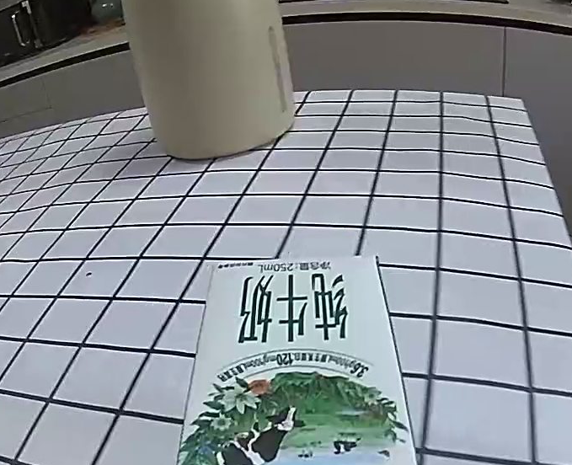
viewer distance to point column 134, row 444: 8.0 in.
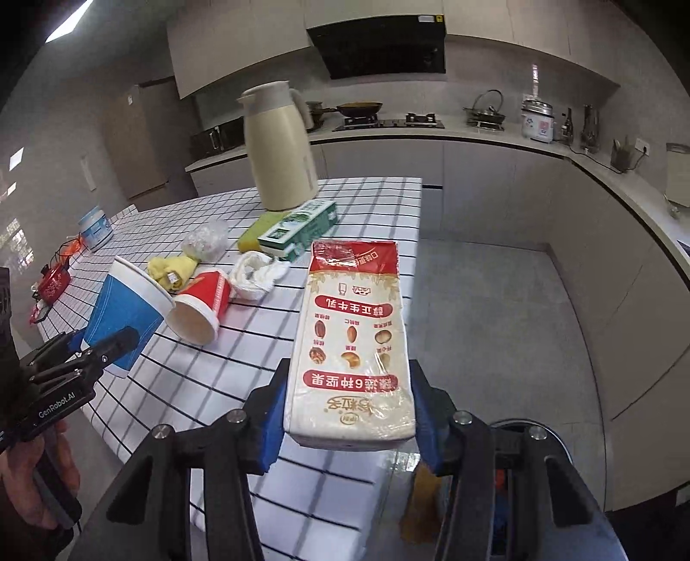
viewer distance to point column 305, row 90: 65.9 in.
